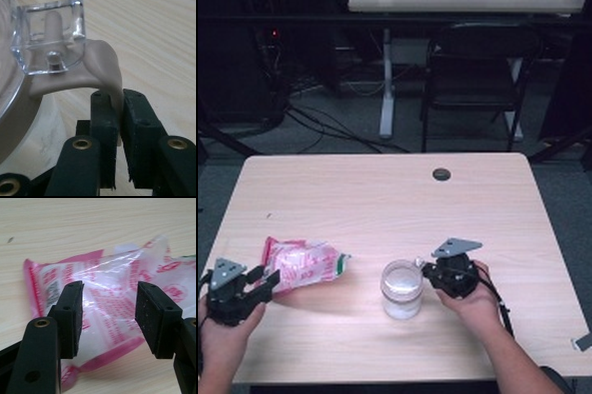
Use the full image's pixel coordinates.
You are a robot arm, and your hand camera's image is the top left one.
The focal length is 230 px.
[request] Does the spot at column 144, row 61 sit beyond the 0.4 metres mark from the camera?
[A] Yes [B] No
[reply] B
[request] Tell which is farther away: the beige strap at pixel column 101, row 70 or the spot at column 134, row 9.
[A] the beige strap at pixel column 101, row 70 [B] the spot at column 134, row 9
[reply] B
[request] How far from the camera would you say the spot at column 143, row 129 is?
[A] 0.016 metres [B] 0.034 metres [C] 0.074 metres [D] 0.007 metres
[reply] C
